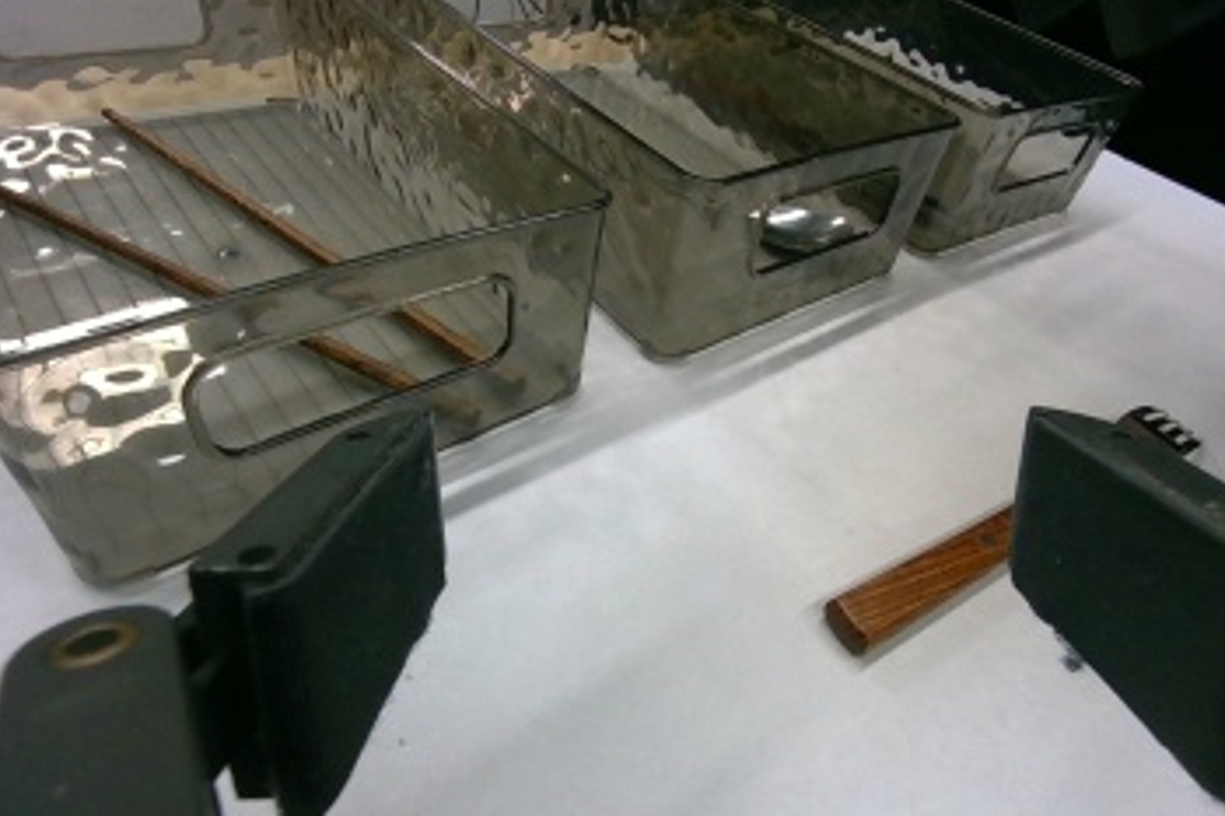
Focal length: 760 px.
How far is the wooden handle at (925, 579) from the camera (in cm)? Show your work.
True size ≈ 1.5 cm
Endpoints: (914, 557), (940, 606)
Apparent size = √((940 − 914)² + (606 − 557)²) = 55 px
Distance = focal length × true size ÷ apparent size = 760 × 1.5 ÷ 55 = 20.7 cm
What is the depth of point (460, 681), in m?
0.183
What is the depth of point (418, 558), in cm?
8.5
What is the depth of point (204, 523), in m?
0.188
